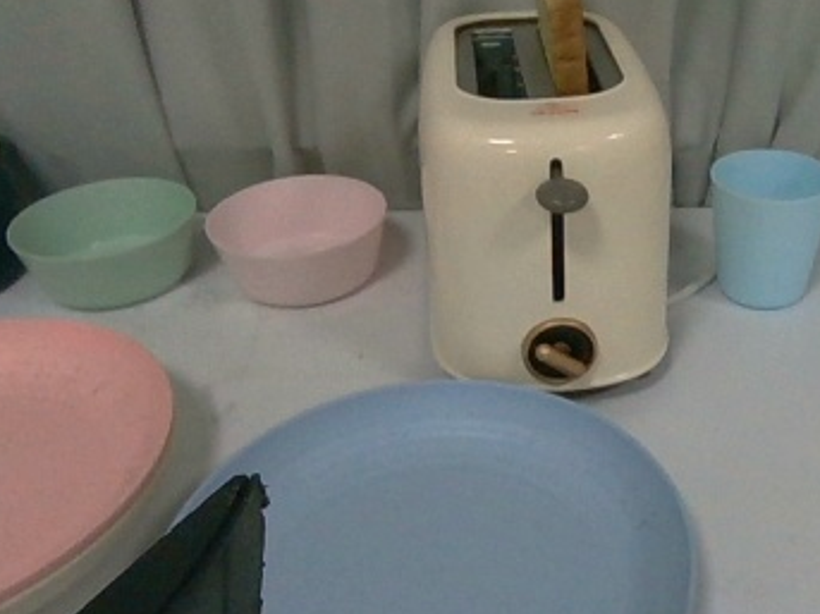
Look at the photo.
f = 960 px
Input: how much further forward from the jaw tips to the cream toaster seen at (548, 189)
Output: 33.5 cm
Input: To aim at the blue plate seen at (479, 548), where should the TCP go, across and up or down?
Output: Left by 3.5 cm, down by 26.0 cm
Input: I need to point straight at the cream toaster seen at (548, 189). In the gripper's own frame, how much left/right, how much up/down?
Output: Left by 0.3 cm, down by 12.6 cm
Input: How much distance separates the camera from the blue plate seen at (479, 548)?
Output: 43.6 cm
